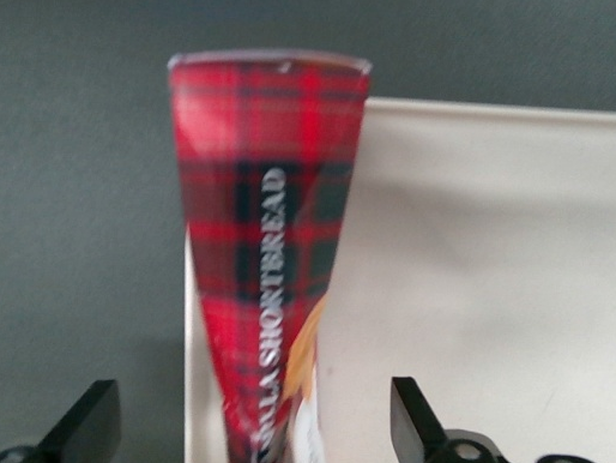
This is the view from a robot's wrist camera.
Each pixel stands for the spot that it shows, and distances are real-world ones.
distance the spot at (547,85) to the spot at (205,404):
22.1 centimeters
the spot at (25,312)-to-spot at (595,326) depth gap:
3.3 centimeters
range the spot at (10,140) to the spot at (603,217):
27.9 centimeters
